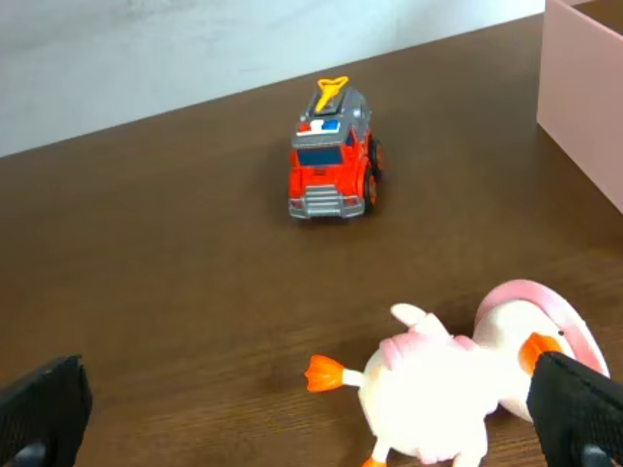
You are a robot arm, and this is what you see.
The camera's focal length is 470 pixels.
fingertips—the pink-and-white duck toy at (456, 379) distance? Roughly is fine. 12 centimeters
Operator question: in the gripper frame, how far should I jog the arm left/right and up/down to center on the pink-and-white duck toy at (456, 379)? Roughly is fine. 6 centimeters right and 7 centimeters down
